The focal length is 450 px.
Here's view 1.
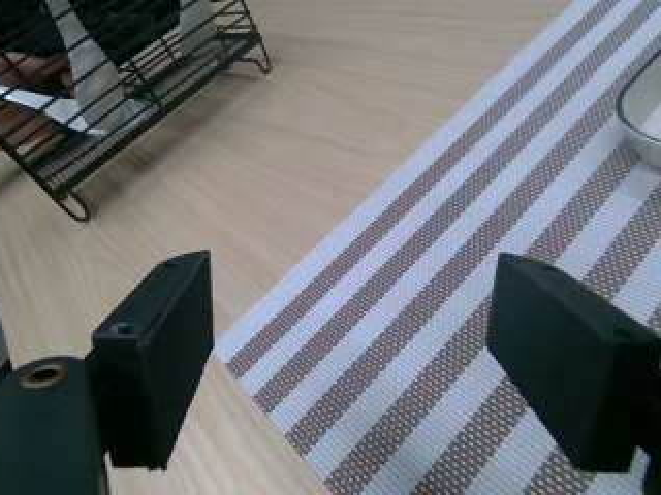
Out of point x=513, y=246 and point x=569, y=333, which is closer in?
point x=569, y=333
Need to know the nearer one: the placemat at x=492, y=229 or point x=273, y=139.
the placemat at x=492, y=229
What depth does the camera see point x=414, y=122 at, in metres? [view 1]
~0.262 m
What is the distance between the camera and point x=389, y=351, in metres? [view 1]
~0.171 m
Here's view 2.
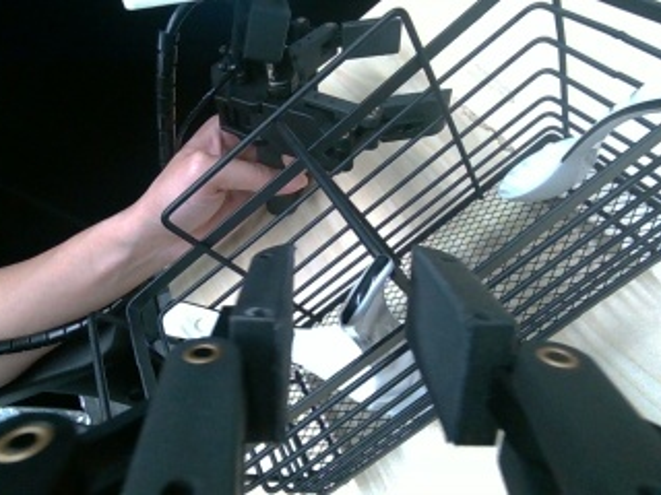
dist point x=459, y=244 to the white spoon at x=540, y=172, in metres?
~0.076 m
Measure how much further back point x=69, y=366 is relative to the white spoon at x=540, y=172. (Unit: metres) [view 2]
~0.131 m
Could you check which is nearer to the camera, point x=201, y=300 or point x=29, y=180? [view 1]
point x=201, y=300
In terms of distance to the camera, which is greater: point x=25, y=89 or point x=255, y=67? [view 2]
point x=25, y=89
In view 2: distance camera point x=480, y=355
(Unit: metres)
~0.071 m
